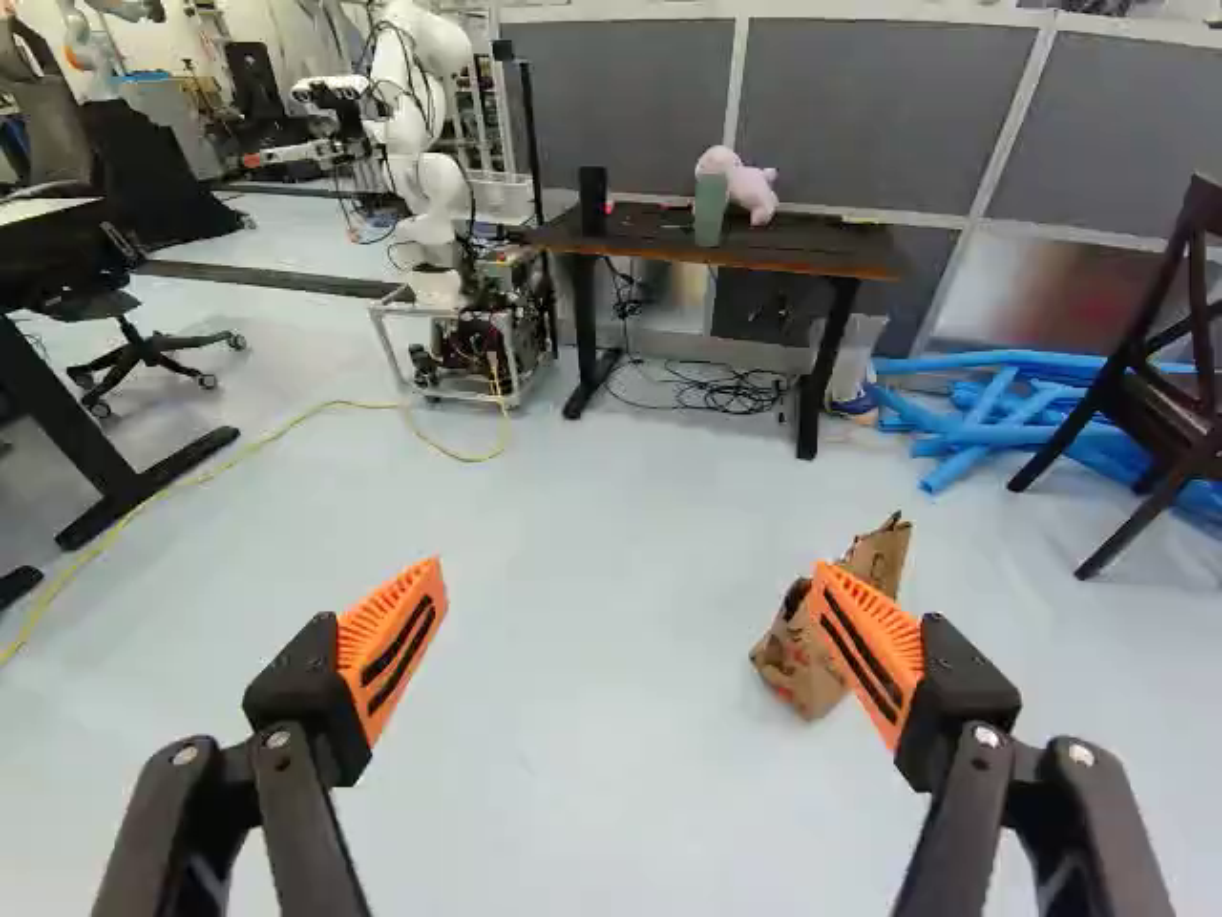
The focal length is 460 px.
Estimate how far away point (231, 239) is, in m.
3.794
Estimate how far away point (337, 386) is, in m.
1.967
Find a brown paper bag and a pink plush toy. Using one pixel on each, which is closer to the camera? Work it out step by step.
Brown paper bag: pixel (791, 658), depth ~ 88.2 cm
Pink plush toy: pixel (749, 182), depth ~ 144.7 cm
Compare the depths: 88.2 < 144.7
Closer: brown paper bag
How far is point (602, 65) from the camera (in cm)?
156.6
